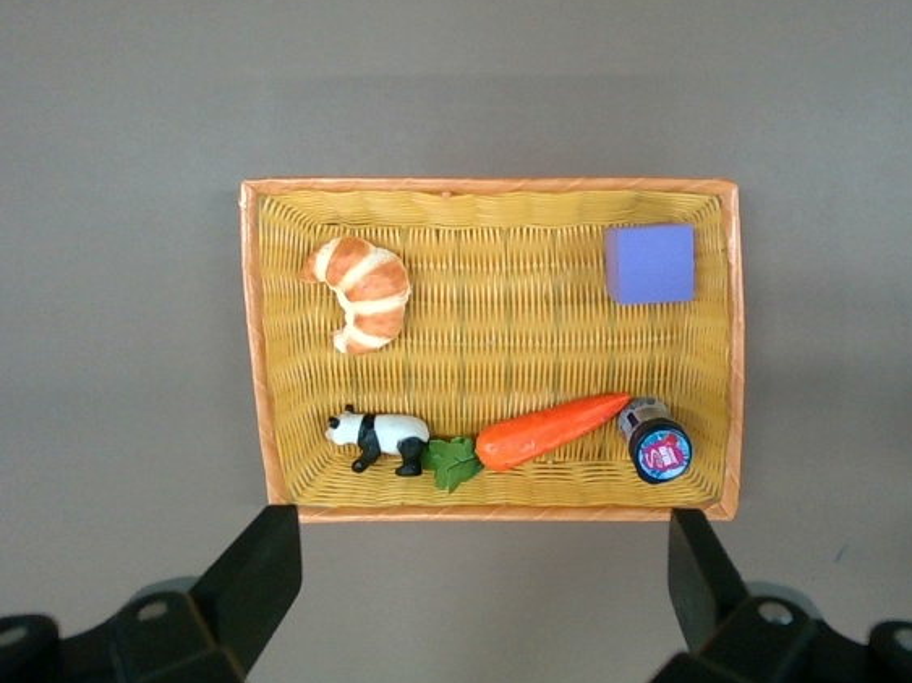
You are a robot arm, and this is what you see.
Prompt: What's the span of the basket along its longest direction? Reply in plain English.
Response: The estimate for the length of the basket is 39.6 cm.

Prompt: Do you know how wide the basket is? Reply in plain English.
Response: The basket measures 27.9 cm across.

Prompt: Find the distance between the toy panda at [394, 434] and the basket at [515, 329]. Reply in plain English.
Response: A string stretched from the toy panda at [394, 434] to the basket at [515, 329] would measure 14.1 cm.

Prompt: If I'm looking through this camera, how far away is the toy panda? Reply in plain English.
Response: The camera sees the toy panda at a depth of 54.5 cm.

